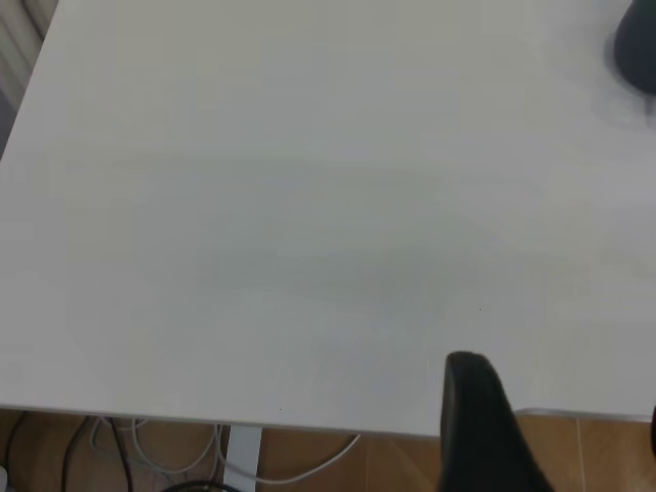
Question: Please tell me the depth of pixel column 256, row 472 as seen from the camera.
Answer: Around 45.2 inches.

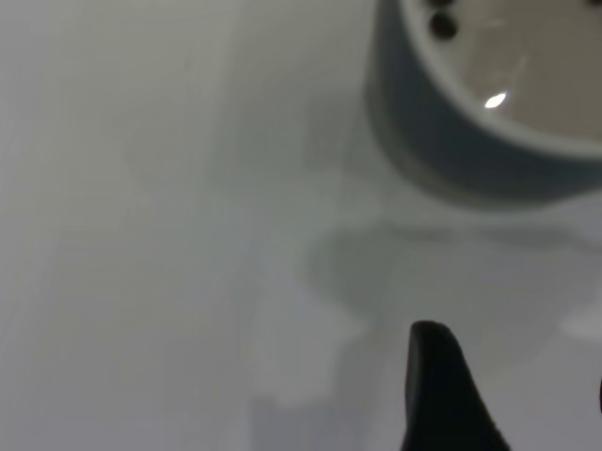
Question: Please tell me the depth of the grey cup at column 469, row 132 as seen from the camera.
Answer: Around 8.2 inches.

